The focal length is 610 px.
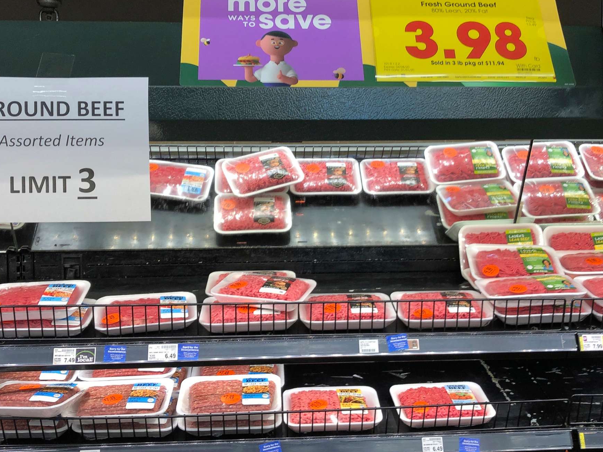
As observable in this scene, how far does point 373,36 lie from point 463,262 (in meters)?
1.19

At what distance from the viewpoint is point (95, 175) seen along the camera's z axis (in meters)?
1.20

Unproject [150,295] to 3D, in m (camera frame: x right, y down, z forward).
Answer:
(-0.49, 0.23, 2.02)

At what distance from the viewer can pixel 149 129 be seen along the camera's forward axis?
1.24 meters

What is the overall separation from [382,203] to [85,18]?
123 centimetres

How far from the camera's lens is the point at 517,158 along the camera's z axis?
252cm

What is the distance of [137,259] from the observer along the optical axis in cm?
220

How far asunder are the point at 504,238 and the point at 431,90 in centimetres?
122

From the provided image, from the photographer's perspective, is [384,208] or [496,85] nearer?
[496,85]

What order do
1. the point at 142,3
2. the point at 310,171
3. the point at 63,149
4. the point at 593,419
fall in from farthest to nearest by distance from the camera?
the point at 310,171, the point at 593,419, the point at 142,3, the point at 63,149

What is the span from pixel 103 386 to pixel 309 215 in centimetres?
97

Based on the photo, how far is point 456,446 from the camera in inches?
74.8

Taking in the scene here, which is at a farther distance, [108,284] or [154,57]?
[108,284]

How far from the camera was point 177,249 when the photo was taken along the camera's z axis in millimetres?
2207

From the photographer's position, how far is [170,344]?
181 cm

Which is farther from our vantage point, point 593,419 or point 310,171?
point 310,171

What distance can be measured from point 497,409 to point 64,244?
1610 millimetres

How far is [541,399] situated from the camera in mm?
2012

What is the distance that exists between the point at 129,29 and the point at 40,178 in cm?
36

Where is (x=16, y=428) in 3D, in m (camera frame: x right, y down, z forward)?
(-0.88, 0.62, 1.93)

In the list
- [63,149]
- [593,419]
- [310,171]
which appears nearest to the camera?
[63,149]

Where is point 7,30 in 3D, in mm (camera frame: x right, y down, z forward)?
(-596, -398, 1255)

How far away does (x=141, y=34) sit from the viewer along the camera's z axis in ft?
4.17
